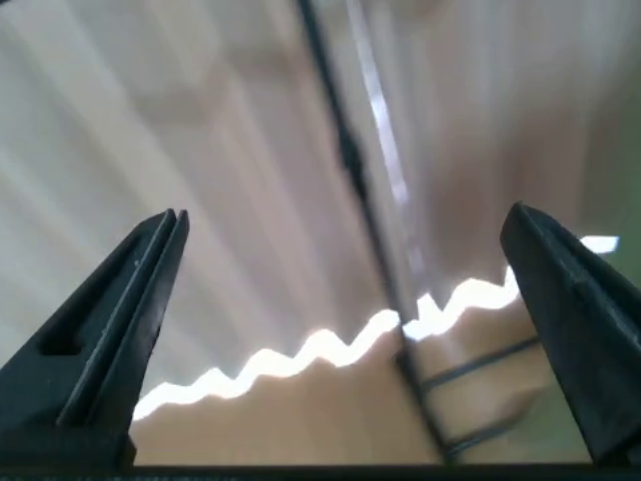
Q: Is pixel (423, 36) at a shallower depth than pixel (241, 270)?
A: yes
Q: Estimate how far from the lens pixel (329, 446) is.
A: about 109.4 cm
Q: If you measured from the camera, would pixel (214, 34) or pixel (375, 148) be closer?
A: pixel (214, 34)
